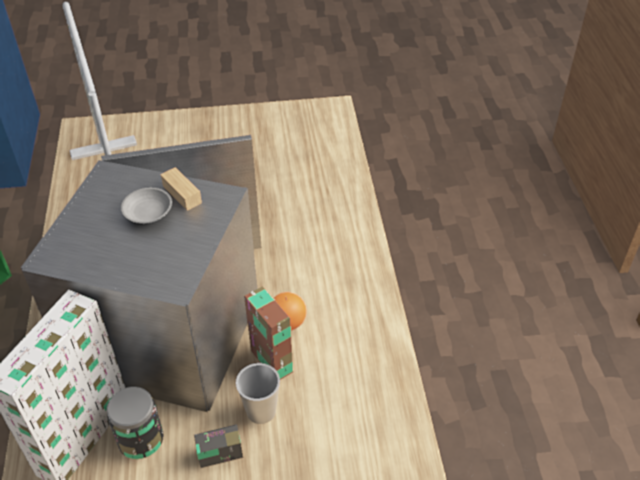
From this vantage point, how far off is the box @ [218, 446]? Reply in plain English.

Approximately 1.35 m.

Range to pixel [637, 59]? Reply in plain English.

Estimated at 2.50 m.

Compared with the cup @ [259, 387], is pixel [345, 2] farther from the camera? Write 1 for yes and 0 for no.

1

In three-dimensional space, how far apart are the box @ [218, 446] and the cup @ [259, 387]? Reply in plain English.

Around 0.14 m, point to point.

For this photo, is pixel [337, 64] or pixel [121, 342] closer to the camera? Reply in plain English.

Pixel [121, 342] is nearer the lens.

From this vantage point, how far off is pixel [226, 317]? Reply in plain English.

Close to 1.44 m.

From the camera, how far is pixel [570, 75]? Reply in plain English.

Its depth is about 3.02 m.

